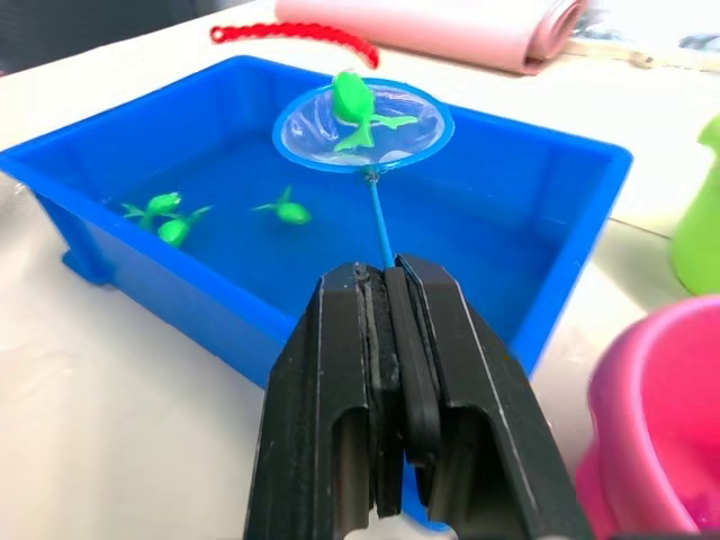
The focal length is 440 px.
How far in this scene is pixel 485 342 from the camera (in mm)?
64

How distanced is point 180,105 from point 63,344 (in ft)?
0.568

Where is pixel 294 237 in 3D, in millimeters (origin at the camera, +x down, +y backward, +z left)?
(-18, -271, 40)

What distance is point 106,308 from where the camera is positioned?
10.11 inches

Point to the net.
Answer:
(365,127)

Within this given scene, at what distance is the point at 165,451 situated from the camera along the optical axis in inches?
7.70

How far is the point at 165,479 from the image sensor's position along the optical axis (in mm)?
187

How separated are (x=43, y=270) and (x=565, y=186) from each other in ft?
1.090

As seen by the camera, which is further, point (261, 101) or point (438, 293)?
point (261, 101)

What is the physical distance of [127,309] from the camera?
254 millimetres

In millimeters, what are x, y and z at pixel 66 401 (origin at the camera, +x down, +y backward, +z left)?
(67, -218, 146)

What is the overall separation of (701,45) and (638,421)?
2.119ft

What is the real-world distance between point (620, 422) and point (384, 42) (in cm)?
58.6

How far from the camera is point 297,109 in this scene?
20.8 centimetres

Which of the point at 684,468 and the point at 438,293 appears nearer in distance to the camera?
the point at 438,293

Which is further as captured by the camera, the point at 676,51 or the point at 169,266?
the point at 676,51

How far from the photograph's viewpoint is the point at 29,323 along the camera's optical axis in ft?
0.835

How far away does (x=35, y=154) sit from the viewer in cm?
24.2
